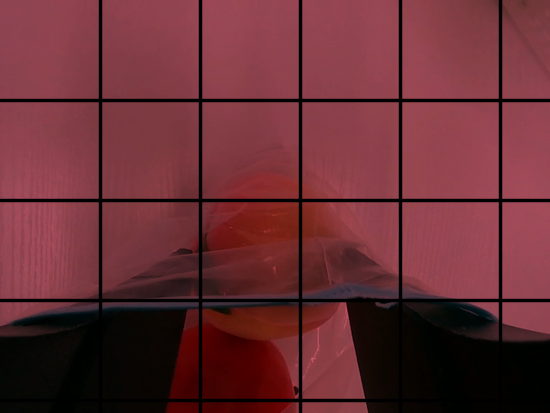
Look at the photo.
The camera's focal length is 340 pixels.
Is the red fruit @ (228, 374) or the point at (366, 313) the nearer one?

the point at (366, 313)

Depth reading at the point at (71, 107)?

approx. 179 mm

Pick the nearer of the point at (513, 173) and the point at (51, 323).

the point at (51, 323)

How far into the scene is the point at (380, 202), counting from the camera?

approx. 204 mm

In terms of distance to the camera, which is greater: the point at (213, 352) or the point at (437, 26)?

the point at (437, 26)

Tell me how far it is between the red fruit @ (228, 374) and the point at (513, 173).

approx. 208 mm

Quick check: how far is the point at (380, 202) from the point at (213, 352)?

approx. 126 mm

